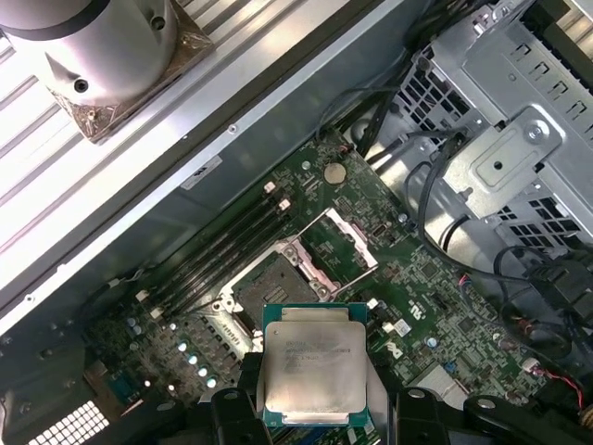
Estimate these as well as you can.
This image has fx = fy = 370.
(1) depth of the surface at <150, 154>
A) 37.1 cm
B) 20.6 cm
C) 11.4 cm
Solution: A
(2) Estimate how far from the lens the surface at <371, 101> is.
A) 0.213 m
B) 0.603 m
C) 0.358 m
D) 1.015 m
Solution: C
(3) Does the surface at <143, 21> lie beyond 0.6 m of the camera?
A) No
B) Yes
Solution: A
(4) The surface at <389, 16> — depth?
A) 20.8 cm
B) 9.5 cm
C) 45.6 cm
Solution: A
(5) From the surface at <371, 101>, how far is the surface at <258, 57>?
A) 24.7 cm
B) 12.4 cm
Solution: B
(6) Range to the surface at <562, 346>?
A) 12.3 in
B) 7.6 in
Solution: A
